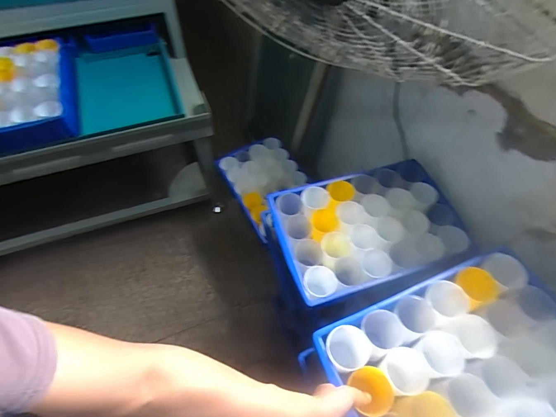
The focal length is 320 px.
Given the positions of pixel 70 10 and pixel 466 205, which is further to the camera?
pixel 70 10

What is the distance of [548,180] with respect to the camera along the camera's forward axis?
574mm

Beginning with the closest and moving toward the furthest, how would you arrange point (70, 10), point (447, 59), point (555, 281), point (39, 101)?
1. point (447, 59)
2. point (555, 281)
3. point (39, 101)
4. point (70, 10)

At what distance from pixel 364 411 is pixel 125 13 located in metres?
1.380

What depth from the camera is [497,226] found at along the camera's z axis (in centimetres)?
69.0

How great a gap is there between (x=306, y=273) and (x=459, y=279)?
27.6 cm

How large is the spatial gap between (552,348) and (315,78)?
89.5 cm

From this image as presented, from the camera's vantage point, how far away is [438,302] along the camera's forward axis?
55.4 centimetres

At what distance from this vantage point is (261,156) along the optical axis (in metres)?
1.224

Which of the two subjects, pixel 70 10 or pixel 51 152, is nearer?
pixel 51 152

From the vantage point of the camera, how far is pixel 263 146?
1.235 m

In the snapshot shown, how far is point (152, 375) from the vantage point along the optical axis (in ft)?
1.054

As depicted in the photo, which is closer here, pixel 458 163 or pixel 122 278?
pixel 458 163

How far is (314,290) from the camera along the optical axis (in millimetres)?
647

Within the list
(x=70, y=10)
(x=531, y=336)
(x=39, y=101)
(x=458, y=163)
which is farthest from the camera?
(x=70, y=10)

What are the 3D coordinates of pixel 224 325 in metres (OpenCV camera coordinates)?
(-0.221, 0.479, 1.318)

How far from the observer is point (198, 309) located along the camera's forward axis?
53.07 inches

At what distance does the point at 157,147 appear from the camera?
1.113m

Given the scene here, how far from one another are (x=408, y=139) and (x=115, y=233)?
4.129 ft

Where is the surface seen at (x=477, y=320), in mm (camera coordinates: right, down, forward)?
(320, 180, 516)

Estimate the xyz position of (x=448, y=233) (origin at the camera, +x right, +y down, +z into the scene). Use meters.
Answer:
(0.380, 0.057, 0.716)

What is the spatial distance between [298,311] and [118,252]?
84.7cm

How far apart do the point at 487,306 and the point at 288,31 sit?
61.3cm
